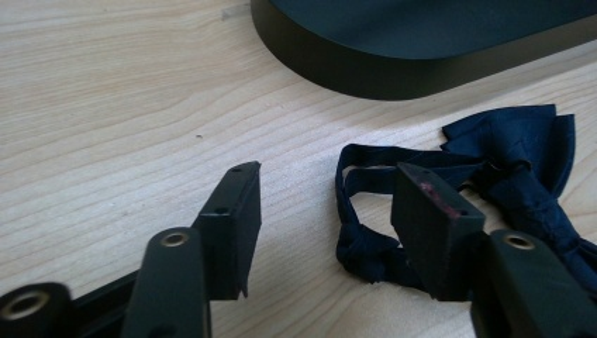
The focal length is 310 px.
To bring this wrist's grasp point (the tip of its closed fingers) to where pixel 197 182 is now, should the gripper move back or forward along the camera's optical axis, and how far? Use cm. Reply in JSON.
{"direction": "forward", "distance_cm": 2.2}

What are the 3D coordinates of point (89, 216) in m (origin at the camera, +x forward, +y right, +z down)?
(0.125, -0.086, 0.019)

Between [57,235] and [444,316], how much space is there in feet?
0.511

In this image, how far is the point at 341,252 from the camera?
11.8 centimetres

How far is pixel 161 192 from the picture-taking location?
0.132m

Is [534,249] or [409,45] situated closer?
[534,249]

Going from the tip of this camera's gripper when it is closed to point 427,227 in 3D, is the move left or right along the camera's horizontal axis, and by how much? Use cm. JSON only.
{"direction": "right", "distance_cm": 2.4}

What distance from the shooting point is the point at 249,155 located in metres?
0.144

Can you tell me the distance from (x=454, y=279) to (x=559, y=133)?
0.419ft

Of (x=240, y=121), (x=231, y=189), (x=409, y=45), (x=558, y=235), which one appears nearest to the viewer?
(x=231, y=189)

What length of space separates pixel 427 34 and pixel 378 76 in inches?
2.69

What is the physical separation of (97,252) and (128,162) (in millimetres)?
40

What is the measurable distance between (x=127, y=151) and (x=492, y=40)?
219 millimetres

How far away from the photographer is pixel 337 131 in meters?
0.154

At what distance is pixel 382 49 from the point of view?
0.179m

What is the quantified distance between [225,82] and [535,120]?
0.527ft

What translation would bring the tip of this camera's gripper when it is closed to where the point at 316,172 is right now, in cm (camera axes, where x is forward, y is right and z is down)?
(2.9, -0.2, -0.6)

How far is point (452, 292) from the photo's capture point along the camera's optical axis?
7.3 centimetres

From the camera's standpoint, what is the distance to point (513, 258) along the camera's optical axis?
61 mm

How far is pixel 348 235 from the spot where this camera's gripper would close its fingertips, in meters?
0.019

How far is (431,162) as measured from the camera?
0.138m

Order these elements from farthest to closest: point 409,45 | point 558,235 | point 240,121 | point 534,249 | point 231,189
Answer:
point 409,45 > point 240,121 > point 558,235 > point 231,189 > point 534,249

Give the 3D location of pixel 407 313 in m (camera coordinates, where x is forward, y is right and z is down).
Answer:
(0.118, 0.042, 0.056)

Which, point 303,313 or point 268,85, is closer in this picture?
point 303,313

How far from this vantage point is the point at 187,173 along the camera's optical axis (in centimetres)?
13.7

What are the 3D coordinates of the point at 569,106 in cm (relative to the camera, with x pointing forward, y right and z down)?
(17.4, 15.5, -3.6)
